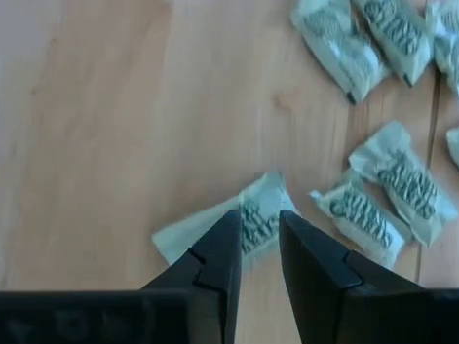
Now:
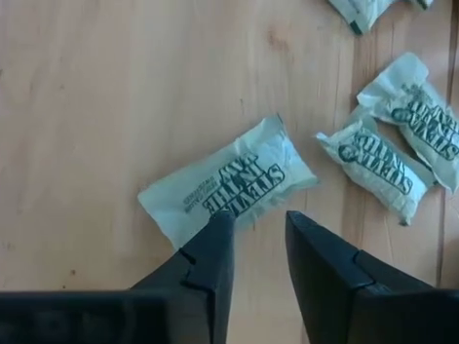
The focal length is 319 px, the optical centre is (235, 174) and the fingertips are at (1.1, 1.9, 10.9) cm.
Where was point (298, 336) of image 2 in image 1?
out of view
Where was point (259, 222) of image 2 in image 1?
[257, 269]
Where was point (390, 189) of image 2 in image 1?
[373, 243]
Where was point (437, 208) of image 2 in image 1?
[414, 260]
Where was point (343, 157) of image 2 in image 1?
[334, 212]
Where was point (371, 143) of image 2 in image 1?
[358, 201]
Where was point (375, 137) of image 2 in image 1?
[362, 196]
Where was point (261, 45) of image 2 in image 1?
[268, 107]
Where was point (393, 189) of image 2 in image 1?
[375, 243]
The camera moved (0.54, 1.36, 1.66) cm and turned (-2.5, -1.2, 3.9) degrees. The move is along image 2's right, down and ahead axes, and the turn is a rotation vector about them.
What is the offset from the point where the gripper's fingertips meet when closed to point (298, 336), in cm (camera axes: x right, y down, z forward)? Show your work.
Match in image 1: out of view, so can't triangulate
Depth ≈ 12.2 cm
Right of the camera = (x - centre x) · depth / focal length = (298 - 235) · 12.2 / 319 = 2.4 cm
Down from the camera = (y - centre y) · depth / focal length = (336 - 174) · 12.2 / 319 = 6.2 cm
From the fingertips = (right, down, depth) - fingertips = (2.4, 6.2, 12.2) - (1.1, 1.9, 10.9) = (1.3, 4.3, 1.3) cm
Between the fingers? no
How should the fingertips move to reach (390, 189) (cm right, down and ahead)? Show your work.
Match in image 1: (373, 243)
Lens distortion: small
Corrected for the turn = (373, 243) rotated by (2.5, 1.2, -3.9) degrees = (384, 219)
Disparity in y = 219 - 189 = 30 px
Pixels from centre = 219 - 174 = 45 px
Depth = (focal length · move down - pixels from centre · move ahead) / disparity = (319 · 1.36 - 45 · 1.66) / 30 = (433.84 - 74.7) / 30 = 359.14 / 30 = 12.0 cm
Right of the camera = (x - centre x) · depth / focal length = (390 - 235) · 12.0 / 319 = 5.8 cm
Down from the camera = (y - centre y) · depth / focal length = (189 - 174) · 12.0 / 319 = 0.6 cm
From the fingertips = (right, down, depth) - fingertips = (5.8, 0.6, 12.0) - (1.1, 1.9, 10.9) = (4.7, -1.3, 1.1) cm
Between the fingers? maybe
